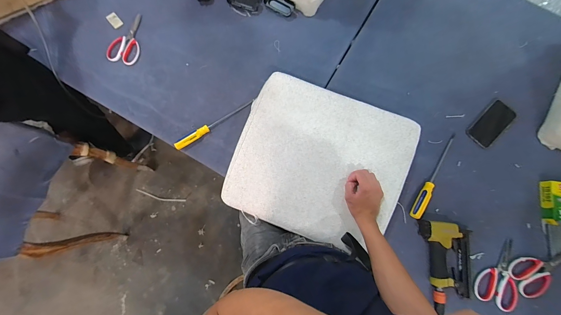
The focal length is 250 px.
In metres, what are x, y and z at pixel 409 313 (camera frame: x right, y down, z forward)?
(0.223, 0.269, 0.425)

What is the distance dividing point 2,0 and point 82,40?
342mm

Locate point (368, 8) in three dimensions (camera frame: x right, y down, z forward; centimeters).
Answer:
(32.5, -54.8, 90.5)

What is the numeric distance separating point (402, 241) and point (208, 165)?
0.64 m

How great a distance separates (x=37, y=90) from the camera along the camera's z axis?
80.5cm

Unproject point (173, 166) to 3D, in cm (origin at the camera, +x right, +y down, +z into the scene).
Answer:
(-71.2, 6.0, 163.6)

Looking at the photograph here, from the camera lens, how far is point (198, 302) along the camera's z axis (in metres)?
1.49

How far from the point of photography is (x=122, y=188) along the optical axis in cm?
162.9

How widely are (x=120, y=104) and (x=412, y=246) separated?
1033 millimetres

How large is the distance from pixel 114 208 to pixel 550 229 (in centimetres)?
208.9

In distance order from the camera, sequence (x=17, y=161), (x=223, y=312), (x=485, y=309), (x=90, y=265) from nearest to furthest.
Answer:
1. (x=223, y=312)
2. (x=485, y=309)
3. (x=17, y=161)
4. (x=90, y=265)

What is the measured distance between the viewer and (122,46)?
34.22 inches

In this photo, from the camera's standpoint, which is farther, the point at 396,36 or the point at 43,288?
the point at 43,288

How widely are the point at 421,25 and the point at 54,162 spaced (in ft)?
4.76

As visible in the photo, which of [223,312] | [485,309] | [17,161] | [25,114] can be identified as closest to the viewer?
[223,312]

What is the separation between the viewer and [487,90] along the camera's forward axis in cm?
83.6

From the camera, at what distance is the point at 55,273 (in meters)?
1.54

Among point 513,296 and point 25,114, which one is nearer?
point 513,296

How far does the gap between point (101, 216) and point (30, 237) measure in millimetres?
468

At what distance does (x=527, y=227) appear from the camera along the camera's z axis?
2.480ft

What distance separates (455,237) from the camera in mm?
708

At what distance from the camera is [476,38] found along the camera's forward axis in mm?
847

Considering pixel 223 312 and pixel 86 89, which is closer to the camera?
pixel 223 312
